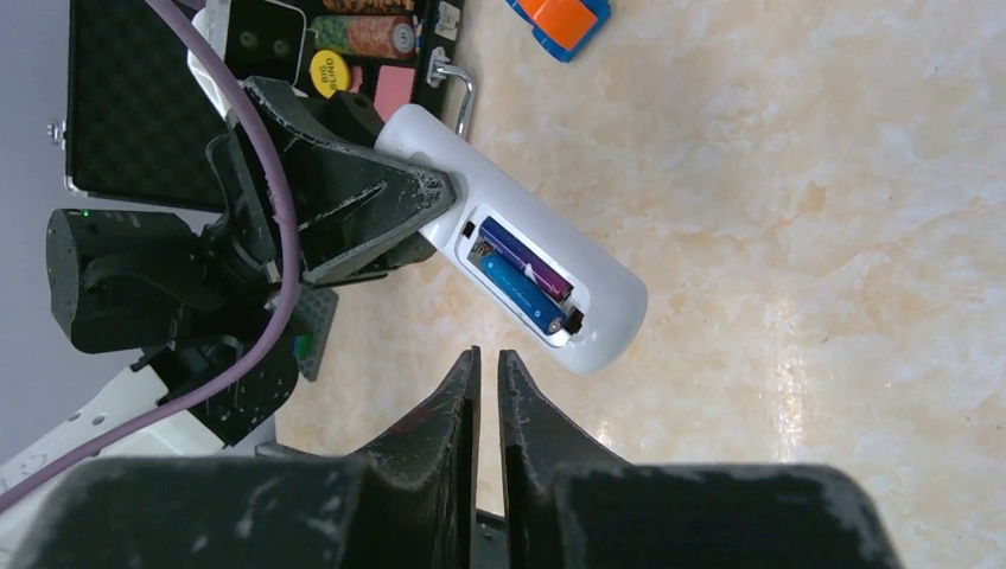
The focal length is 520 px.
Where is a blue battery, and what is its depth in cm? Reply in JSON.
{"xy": [519, 287], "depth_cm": 19.3}
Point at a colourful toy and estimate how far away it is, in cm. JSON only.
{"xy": [564, 42], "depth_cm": 39.4}
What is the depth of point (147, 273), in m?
0.255
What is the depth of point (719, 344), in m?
0.366
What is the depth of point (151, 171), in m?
0.556
